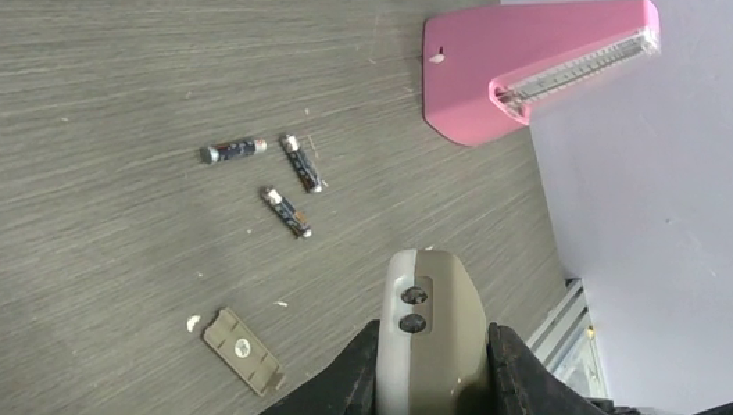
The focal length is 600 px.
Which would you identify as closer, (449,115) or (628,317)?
(449,115)

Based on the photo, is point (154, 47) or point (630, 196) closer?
point (154, 47)

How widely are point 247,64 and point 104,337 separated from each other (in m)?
0.19

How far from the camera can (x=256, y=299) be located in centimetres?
37.9

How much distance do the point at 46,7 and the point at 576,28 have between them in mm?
366

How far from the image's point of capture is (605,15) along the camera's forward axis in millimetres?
469

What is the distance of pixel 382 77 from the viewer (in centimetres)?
51.3

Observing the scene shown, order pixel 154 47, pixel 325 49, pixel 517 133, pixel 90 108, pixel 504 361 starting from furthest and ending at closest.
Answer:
pixel 517 133 → pixel 325 49 → pixel 154 47 → pixel 90 108 → pixel 504 361

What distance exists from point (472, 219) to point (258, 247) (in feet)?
0.89

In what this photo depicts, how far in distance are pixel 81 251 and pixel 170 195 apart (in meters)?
0.06

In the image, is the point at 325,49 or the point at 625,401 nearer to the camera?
the point at 325,49

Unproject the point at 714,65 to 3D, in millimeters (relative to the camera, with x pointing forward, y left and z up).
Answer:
(614, -374, 154)

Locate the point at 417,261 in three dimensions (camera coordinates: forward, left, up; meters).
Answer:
(0.126, -0.011, -0.012)

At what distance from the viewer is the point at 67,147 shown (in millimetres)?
311

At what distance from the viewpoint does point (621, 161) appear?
0.70 m

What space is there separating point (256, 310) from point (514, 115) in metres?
0.30

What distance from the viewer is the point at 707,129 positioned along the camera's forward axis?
63.3 cm

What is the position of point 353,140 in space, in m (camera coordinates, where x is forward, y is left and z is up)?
(0.472, 0.008, 0.050)

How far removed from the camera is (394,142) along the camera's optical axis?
1.684 feet

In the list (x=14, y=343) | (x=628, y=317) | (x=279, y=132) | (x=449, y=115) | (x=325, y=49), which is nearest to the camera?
(x=14, y=343)

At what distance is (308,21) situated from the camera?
0.45 m

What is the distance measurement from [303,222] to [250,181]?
0.05 m

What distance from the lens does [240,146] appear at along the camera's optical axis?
14.95 inches
